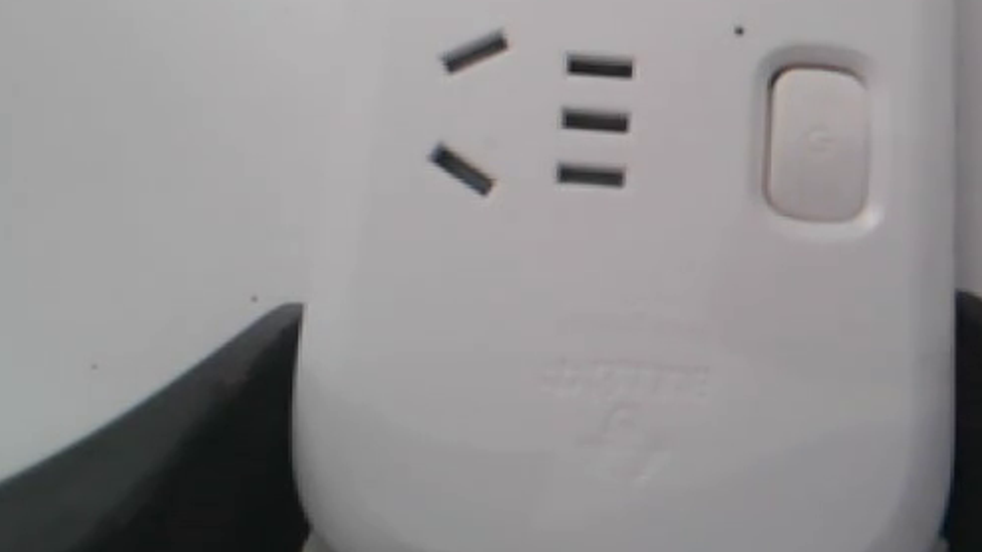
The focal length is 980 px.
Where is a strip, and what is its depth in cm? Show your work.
Position in the image: (637, 314)
Edges: (366, 164), (952, 168)
Apparent size = √((952 - 366)² + (168 - 164)²) = 586 px
Real size ≈ 6.6 cm
Depth = focal length × real size / apparent size = 980 × 6.6 / 586 = 11.0 cm
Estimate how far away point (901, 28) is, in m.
0.113
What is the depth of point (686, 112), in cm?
10.9
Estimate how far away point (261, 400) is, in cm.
10.0
